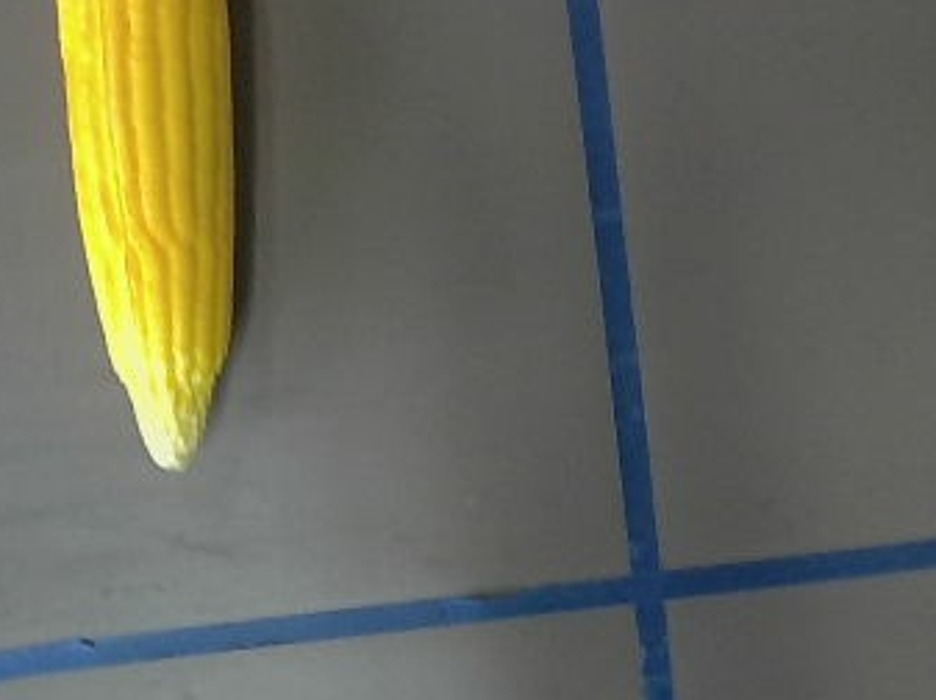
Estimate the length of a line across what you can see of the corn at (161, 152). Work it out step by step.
Physical size ~ 4.9 cm
Opposite edges: (74, 159), (232, 148)
Size in the image = sqrt((232 - 74)**2 + (159 - 148)**2) = 158 px
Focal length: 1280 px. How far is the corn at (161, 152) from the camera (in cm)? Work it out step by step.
Depth = focal length * physical size / size in the image = 1280 * 4.9 / 158 = 39.7 cm
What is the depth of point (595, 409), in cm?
43.1
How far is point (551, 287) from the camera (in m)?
0.426
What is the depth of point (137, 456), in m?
0.442
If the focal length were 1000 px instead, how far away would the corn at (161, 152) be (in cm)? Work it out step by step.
Depth = focal length * physical size / size in the image = 1000 * 4.9 / 158 = 31.0 cm
